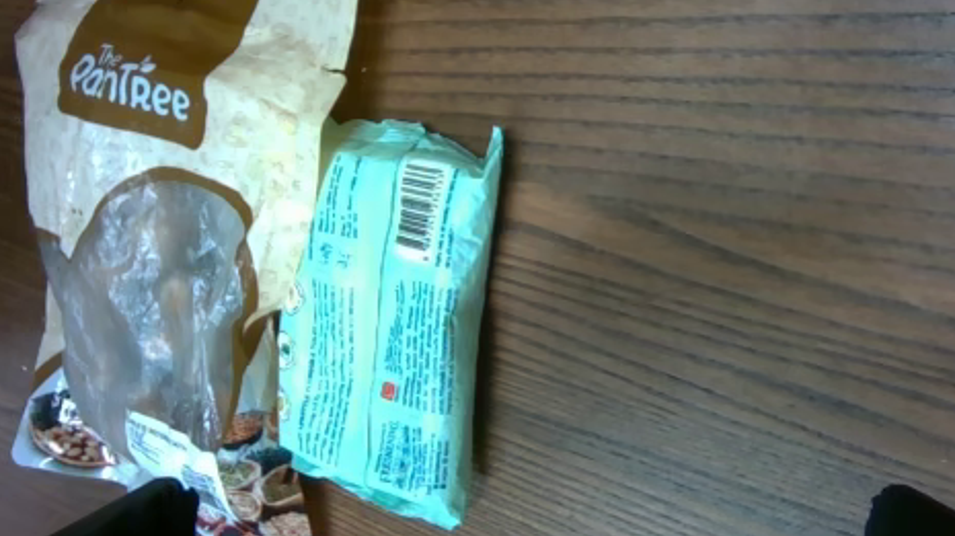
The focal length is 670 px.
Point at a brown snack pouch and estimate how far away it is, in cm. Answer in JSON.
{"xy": [181, 62], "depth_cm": 20.9}
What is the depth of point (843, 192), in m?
0.168
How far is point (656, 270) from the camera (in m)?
0.191
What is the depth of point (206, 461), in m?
0.235
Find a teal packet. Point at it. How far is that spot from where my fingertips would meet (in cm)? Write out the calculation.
Where the fingertips would meet: pixel (547, 516), depth ≈ 9.5 cm
Teal packet: pixel (387, 296), depth ≈ 20.4 cm
Ahead = object depth − fingertip depth = 20.4 − 9.5 = 10.9 cm
Right of the fingertips ≈ -4.9 cm
Down from the fingertips ≈ -2.7 cm
Distance = √(ahead² + right² + down²) = √(10.9² + (-4.9)² + (-2.7)²) = 12.3 cm
